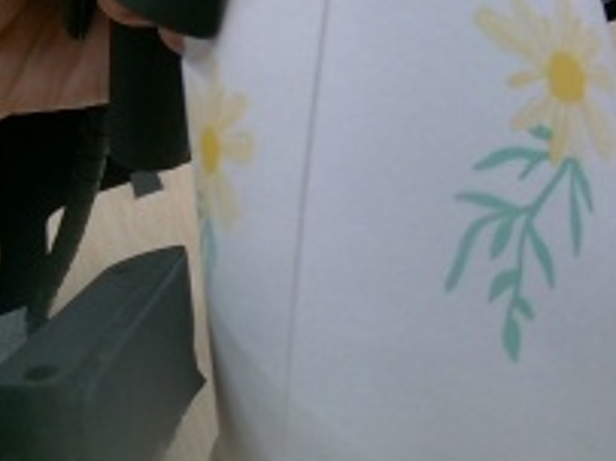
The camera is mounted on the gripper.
Prompt: Compute the depth of the point at (608, 235) in camera coordinates. (in cm) Just the number.
Response: 7

Prompt: If I'm looking through this camera, how far away is the point at (526, 453), in cm? Just the number.
Response: 7

Prompt: In this picture, how far from the camera is the point at (402, 80), in cm? Just the number.
Response: 7

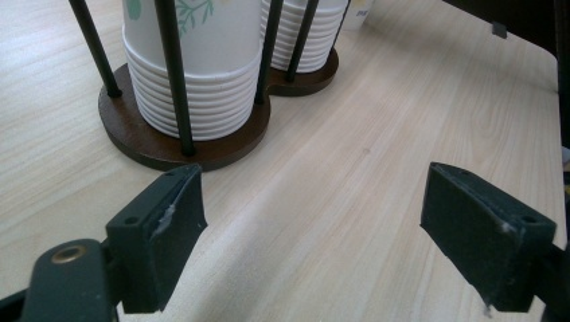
Prompt: Compute the depth of the point at (401, 81) in camera coordinates. (in cm) Just the number.
Response: 29

Prompt: If I'm looking through this camera, how far away is the point at (473, 235), in cm? Just the number.
Response: 7

Prompt: In this picture, how far from the camera is the point at (38, 152), in cm? Just the number.
Response: 16

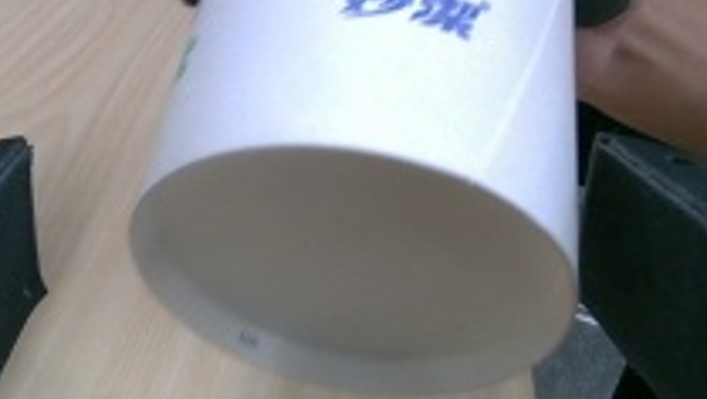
Prompt: Compute the depth of the point at (323, 322) in camera coordinates. (in cm) Just the number.
Response: 10

Prompt: If I'm looking through this camera, how far away is the point at (49, 79), in cm? Just the number.
Response: 37

Prompt: In this picture, how far from the camera is the point at (174, 194), in cm? Just the number.
Response: 8

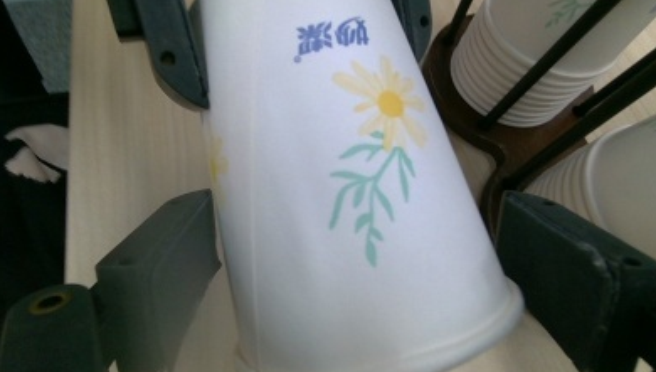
Prompt: Compute the depth of the point at (61, 26) in camera coordinates. (in cm) Just the number.
Response: 87

Prompt: If I'm looking through this camera, how far away is the point at (63, 148), in cm? Just the number.
Response: 28

Prompt: In this picture, how far from the camera is the point at (367, 130), in cm? Just the number.
Response: 6

